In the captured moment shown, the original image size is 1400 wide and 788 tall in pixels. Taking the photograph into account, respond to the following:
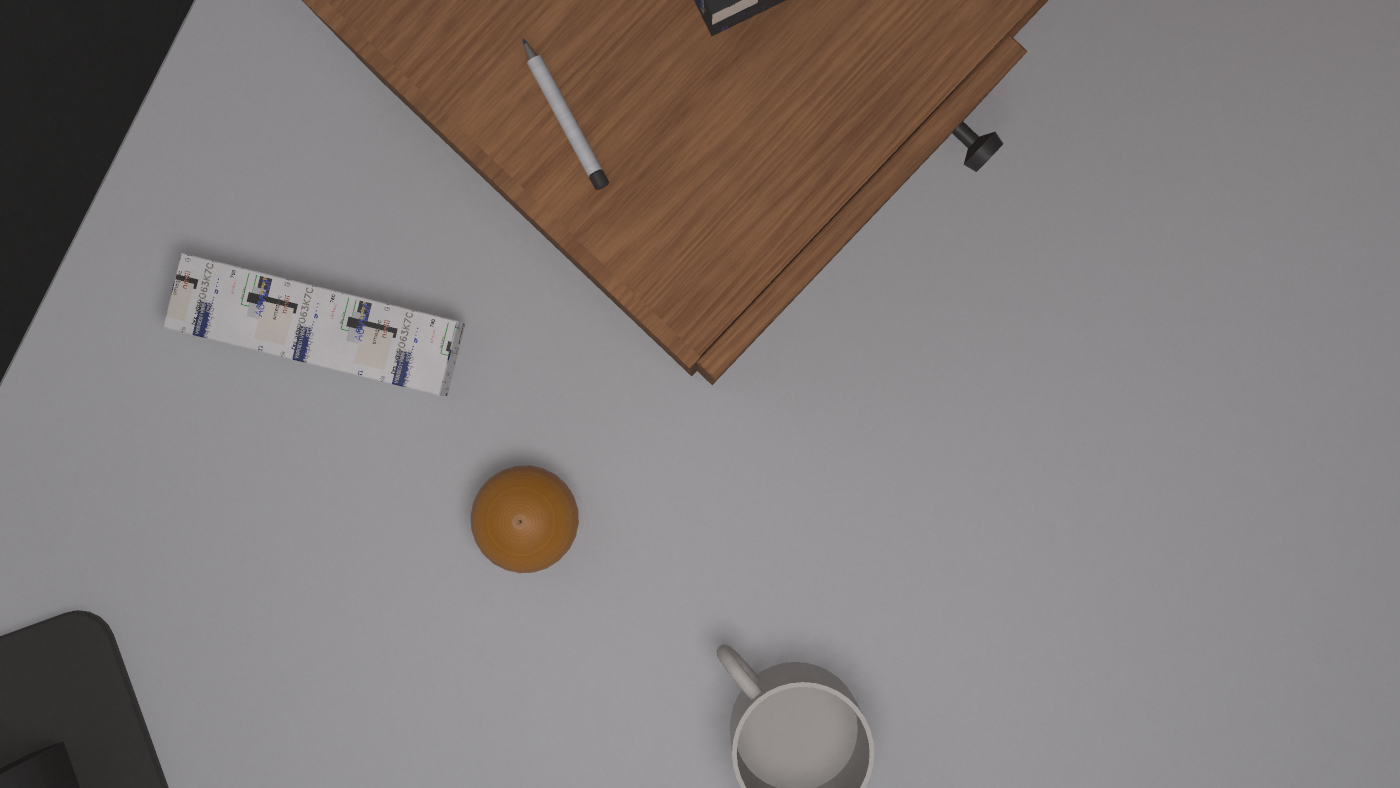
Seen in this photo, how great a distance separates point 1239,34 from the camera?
128.7cm

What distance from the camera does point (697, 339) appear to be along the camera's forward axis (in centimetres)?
101.4

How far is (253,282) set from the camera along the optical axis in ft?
4.087

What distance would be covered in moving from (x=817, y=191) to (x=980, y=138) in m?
0.175

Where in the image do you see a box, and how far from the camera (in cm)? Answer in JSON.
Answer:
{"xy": [314, 325], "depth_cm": 124.6}

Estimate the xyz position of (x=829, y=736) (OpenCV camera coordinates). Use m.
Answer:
(0.089, 0.236, 1.279)

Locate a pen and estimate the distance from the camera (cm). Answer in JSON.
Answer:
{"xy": [565, 118], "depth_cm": 100.6}

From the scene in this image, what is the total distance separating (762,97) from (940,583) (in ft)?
1.376

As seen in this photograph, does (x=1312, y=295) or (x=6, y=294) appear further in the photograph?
(x=6, y=294)

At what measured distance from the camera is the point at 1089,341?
1285 millimetres

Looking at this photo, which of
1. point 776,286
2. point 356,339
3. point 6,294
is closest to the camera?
point 776,286

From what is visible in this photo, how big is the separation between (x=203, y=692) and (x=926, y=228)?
594 mm

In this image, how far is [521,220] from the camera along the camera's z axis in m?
1.286

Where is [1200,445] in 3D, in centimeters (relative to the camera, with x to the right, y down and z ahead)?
(34.6, 3.6, 128.5)

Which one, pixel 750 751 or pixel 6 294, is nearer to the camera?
pixel 750 751

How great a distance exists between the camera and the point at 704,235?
3.327ft

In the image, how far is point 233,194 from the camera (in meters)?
1.286

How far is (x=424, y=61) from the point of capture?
1.015 m

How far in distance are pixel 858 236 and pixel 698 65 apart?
11.85 inches
